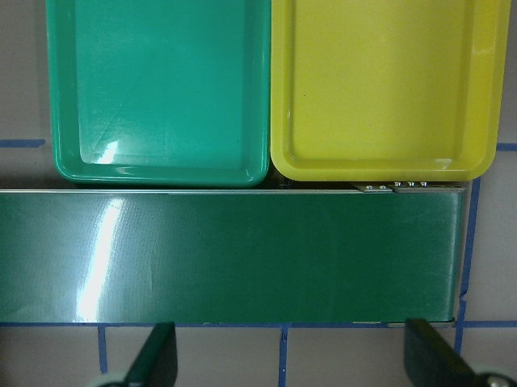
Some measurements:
From the end effector fingertips to the green tray near (160, 82) it is 36.8 centimeters.
